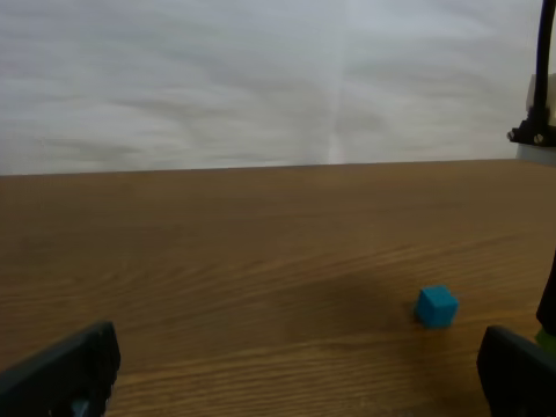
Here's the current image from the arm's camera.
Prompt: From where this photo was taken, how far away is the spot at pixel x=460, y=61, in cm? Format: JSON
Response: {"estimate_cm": 63.0}

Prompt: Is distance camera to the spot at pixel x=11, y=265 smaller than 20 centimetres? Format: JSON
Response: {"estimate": false}

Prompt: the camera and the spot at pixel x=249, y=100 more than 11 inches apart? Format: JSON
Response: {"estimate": true}

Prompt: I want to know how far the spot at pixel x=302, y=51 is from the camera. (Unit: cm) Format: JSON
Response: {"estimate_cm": 57.2}

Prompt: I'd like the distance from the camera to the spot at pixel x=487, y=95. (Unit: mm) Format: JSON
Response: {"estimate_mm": 675}

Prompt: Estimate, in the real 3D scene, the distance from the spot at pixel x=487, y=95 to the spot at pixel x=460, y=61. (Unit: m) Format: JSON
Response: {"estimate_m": 0.096}

